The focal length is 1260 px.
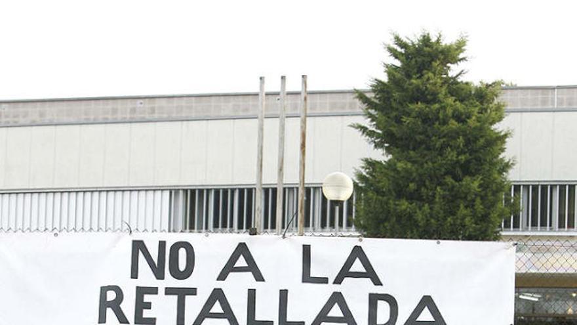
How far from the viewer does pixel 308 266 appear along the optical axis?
7375mm

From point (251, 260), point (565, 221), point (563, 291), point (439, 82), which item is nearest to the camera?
point (251, 260)

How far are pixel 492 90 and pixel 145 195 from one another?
13.0 m

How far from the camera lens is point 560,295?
2041cm

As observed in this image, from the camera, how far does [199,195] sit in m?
38.5

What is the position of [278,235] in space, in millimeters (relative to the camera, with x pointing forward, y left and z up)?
(7574, 61, -438)

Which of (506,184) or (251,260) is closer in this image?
(251,260)

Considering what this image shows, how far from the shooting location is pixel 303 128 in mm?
8523

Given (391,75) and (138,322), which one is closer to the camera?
(138,322)

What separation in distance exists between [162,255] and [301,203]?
7.55ft

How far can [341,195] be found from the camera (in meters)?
14.5

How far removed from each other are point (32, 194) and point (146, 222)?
3946 millimetres

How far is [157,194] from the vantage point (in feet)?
127

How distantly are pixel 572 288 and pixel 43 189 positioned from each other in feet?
81.3

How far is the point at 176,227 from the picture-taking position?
127 ft

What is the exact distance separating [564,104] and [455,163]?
763 centimetres

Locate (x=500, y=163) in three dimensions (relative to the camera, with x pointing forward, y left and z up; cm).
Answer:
(2980, -503, -2)

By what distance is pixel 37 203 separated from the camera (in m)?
39.5

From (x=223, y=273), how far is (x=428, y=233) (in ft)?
69.8

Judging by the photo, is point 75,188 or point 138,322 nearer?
point 138,322

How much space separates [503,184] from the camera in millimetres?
29281

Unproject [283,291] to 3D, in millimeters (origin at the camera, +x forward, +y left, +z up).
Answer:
(7379, 29, -754)

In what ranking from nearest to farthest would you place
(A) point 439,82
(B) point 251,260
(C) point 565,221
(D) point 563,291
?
(B) point 251,260
(D) point 563,291
(A) point 439,82
(C) point 565,221
